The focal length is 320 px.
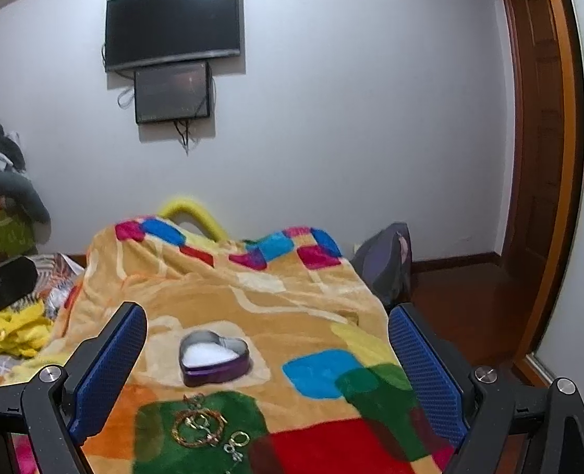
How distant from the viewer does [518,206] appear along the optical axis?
1.738m

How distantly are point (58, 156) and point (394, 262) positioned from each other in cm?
195.5

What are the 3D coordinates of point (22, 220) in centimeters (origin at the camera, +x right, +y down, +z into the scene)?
(-159.8, -7.6, 142.8)

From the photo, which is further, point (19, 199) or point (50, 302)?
point (19, 199)

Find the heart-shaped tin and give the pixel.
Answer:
[213, 359]

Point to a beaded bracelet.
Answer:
(199, 428)

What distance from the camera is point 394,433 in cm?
29.5

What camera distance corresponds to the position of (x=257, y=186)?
1676mm

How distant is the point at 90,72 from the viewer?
52.84 inches

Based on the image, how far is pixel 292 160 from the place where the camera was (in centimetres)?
165.1

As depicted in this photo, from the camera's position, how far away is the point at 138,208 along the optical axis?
163.1 cm

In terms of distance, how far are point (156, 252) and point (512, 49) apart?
2284mm

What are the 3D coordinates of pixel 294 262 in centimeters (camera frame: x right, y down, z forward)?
(0.9, 7.5, 93.5)

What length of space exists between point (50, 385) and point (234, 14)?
1.693 m

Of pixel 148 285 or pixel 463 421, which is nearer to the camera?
pixel 463 421

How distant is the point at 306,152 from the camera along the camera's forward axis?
1.647 m

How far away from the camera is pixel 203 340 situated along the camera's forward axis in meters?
0.458

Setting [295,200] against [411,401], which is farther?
[295,200]

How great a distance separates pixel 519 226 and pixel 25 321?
8.044 ft
